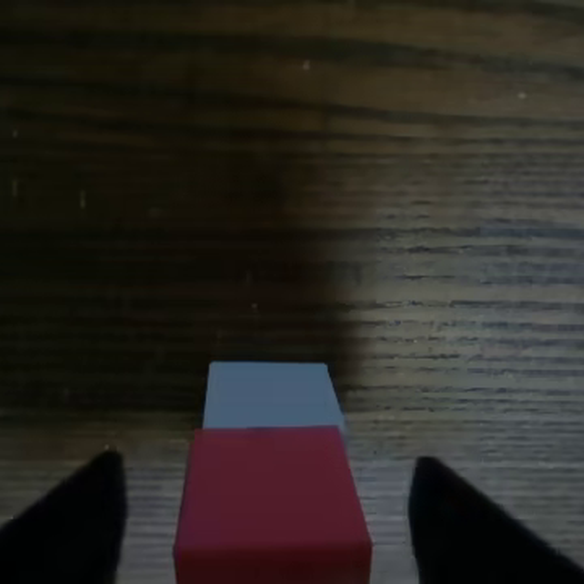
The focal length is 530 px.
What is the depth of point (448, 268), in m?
0.111
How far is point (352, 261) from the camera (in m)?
0.110
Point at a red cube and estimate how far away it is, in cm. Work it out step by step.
Pixel: (270, 516)
Edges: (182, 505), (359, 505)
Size in the image = 359 - 182 = 177 px
Real size ≈ 2.5 cm
Distance from the camera = focal length * real size / size in the image = 530 * 2.5 / 177 = 7.5 cm
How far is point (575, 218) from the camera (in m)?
0.108
